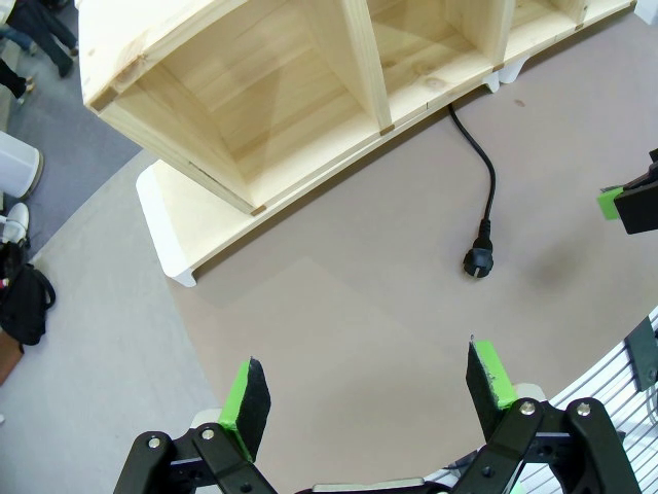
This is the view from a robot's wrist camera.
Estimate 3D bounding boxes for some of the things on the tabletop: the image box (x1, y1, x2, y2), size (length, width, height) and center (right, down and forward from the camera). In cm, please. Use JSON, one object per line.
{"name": "black power plug", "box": [463, 219, 494, 278], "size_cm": [7.0, 3.3, 4.6], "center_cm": [18.8, 0.4, 42.7]}

